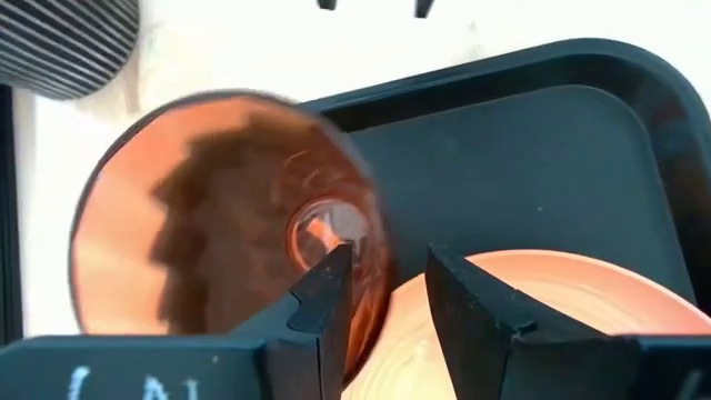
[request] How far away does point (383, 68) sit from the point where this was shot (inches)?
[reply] 9.8 in
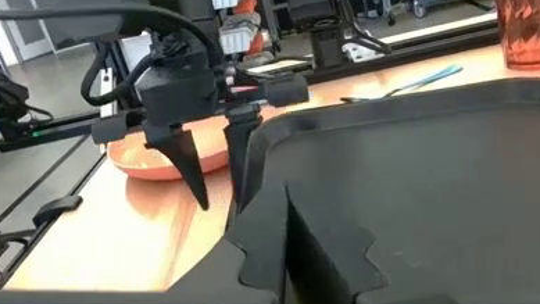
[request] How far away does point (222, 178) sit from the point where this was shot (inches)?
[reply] 20.2 in
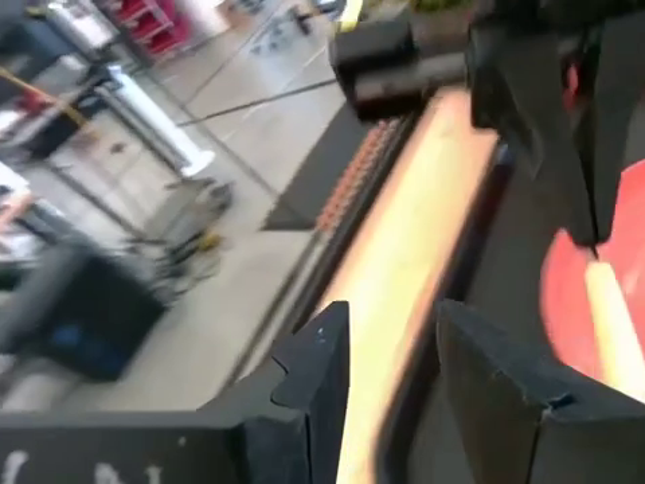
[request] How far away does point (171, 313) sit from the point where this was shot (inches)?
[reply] 95.0 in
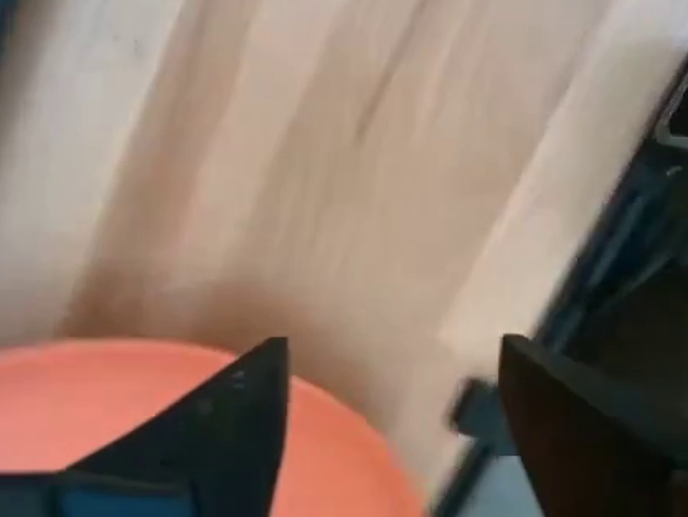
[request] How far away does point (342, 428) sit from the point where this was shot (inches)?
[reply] 8.4 in
